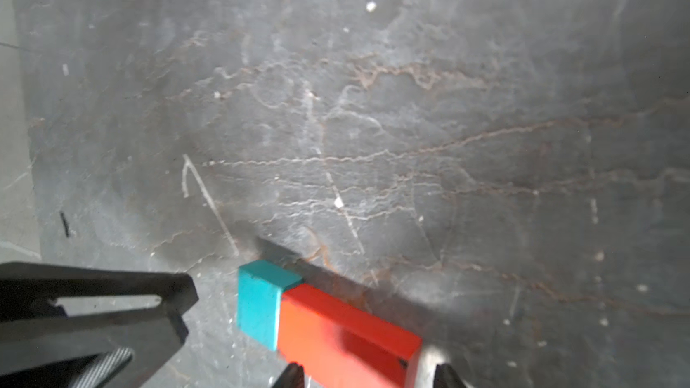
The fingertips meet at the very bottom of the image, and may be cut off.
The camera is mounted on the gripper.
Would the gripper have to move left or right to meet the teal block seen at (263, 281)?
Left

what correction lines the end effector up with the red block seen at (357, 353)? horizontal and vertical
Left 0.006 meters, up 0.000 meters

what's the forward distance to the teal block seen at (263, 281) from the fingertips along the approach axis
Roughly 0.037 meters

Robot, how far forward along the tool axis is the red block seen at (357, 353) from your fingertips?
Roughly 0.008 meters

